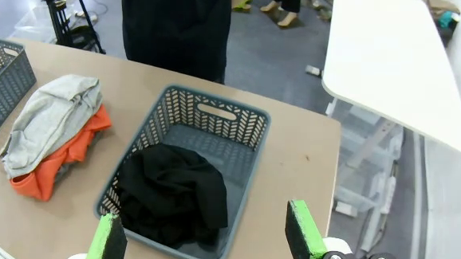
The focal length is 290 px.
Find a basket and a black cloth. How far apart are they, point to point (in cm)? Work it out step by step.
Basket: pixel (0, 76), depth ≈ 57.3 cm
Black cloth: pixel (171, 192), depth ≈ 44.7 cm
Gap across the image ≈ 54.4 cm
Depth gap = 57.3 - 44.7 = 12.6 cm
Total distance = √(gap across the image² + depth gap²) = √(54.4² + 12.6²) = 55.8 cm
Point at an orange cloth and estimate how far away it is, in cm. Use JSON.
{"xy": [35, 184], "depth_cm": 50.5}
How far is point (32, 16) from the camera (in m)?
2.165
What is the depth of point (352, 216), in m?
1.553
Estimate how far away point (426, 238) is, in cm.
134.9
